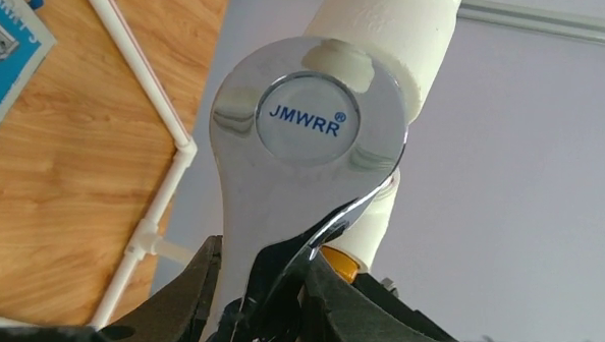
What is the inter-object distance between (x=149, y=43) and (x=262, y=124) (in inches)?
23.71

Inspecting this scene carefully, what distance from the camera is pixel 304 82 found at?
116 millimetres

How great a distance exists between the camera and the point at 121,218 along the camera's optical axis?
2.279ft

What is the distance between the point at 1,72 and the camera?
15.22 inches

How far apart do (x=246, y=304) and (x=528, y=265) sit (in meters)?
0.811

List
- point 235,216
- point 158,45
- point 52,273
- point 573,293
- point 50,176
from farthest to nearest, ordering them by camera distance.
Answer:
point 573,293 > point 158,45 > point 52,273 > point 50,176 > point 235,216

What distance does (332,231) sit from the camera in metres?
0.112

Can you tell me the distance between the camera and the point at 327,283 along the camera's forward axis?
0.338 feet

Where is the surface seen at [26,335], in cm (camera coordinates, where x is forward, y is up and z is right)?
(3.4, -1.4, -2.3)

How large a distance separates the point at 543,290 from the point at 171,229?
70.3cm

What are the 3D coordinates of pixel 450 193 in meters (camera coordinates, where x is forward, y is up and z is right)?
(0.825, -0.043, 0.267)

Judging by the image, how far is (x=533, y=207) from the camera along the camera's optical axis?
2.619ft

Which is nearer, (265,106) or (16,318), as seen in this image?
(265,106)

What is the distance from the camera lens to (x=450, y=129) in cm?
83.1

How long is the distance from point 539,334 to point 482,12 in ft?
1.879

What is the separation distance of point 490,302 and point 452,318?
0.231 feet

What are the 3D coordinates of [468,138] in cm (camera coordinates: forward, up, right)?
(82.4, 5.7, 29.6)

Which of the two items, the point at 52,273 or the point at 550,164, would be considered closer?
the point at 52,273

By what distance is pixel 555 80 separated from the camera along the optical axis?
804 millimetres

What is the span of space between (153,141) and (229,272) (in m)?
0.672

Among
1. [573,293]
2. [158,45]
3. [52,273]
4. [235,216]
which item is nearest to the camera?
[235,216]

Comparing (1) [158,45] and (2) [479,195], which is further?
(2) [479,195]

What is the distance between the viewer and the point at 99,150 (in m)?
0.595
